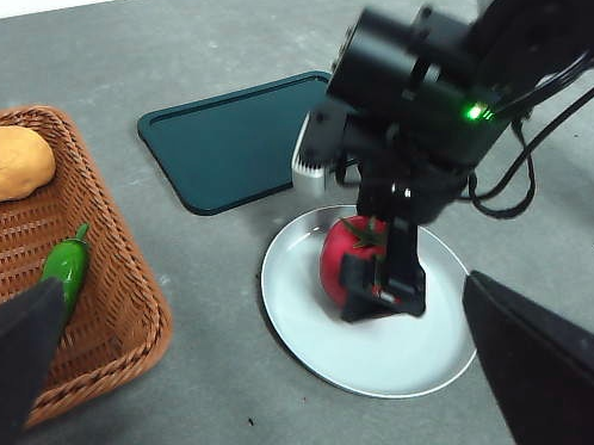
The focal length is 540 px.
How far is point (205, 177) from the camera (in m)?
0.556
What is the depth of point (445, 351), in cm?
43.6
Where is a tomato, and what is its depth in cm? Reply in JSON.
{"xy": [354, 235], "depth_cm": 43.3}
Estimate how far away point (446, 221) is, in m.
0.551
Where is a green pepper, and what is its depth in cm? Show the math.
Pixel: (65, 265)
Edge pixels: (45, 263), (84, 276)
Apparent size = √((84 − 45)² + (276 − 263)²) = 41 px
Physical size ≈ 3.0 cm
Distance = focal length × physical size ÷ apparent size = 540 × 3.0 ÷ 41 = 39.5 cm
